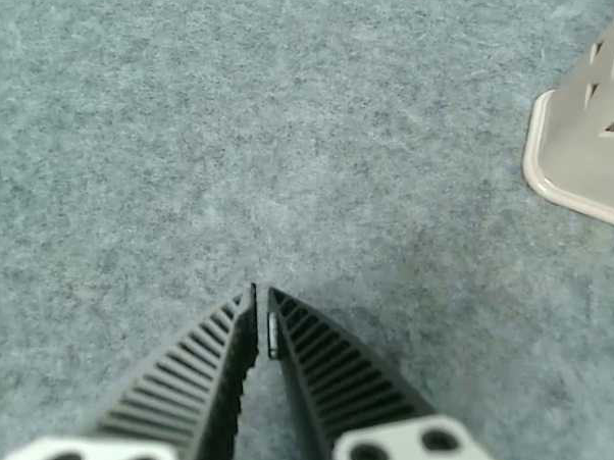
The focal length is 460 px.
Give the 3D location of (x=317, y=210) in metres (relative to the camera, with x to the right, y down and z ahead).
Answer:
(0.004, -0.008, 0.180)

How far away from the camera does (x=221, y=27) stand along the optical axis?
0.696 feet

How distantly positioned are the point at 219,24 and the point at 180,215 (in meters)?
0.10

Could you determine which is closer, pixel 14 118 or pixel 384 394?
pixel 384 394

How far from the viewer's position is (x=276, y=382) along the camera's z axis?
0.494 ft

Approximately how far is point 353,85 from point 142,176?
9.8 cm

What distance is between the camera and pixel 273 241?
0.574 feet

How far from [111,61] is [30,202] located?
0.233ft

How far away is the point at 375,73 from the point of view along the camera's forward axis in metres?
0.21

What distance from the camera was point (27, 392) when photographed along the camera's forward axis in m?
0.15

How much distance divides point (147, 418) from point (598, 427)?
0.15m

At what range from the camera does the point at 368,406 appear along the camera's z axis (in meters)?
0.09

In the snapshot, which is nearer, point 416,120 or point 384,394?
point 384,394

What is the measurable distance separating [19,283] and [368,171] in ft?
0.44

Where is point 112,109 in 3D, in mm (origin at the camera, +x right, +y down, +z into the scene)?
(-80, -50, 191)

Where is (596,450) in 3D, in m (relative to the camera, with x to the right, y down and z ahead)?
(0.098, 0.075, 0.159)

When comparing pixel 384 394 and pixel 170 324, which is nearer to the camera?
pixel 384 394

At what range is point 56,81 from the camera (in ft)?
0.64

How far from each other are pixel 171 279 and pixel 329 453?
0.354 ft

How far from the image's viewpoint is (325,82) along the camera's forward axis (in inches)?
8.03

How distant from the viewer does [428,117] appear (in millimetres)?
200
